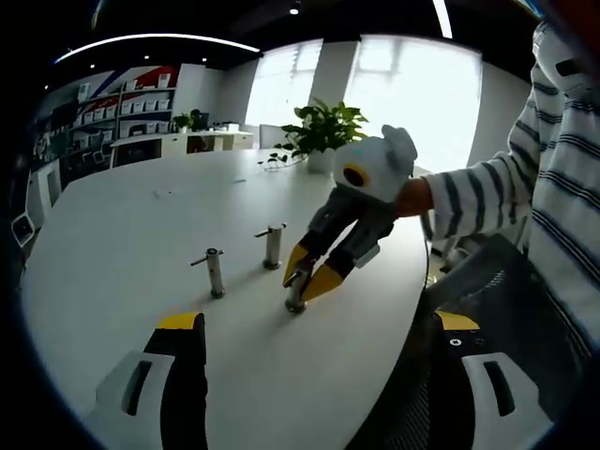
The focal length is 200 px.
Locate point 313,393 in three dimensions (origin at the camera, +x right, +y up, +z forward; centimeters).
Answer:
(-0.1, -14.7, 13.4)

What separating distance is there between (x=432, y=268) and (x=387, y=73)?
8.119 ft

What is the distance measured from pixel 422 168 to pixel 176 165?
240.8 cm

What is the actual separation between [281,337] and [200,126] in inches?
152.29

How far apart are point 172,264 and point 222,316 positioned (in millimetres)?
118

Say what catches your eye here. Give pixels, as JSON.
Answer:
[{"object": "striped sleeve", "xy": [487, 192]}]

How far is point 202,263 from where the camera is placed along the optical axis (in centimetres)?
24.8

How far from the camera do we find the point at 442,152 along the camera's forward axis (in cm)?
186.1

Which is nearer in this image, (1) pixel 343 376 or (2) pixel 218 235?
(1) pixel 343 376

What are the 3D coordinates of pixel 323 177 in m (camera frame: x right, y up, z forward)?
(0.042, 0.224, 0.841)

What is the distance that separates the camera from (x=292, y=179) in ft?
2.34

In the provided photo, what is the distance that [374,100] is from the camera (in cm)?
214.4

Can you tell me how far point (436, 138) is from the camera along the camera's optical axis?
6.081 feet

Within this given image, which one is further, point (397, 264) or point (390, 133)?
point (397, 264)

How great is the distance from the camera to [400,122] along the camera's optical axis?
2.05m

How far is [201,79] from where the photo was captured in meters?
3.42

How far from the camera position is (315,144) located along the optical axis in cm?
79.8

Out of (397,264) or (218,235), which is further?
(397,264)
